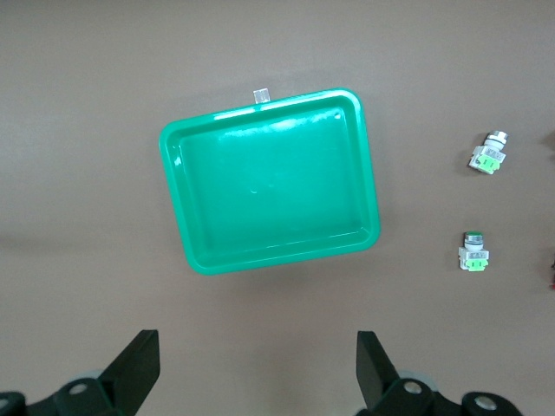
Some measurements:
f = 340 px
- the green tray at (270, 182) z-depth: 57 centimetres
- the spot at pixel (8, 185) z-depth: 60 centimetres
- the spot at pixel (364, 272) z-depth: 59 centimetres
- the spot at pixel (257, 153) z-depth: 56 centimetres
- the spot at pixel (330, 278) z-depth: 60 centimetres
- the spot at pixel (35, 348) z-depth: 66 centimetres
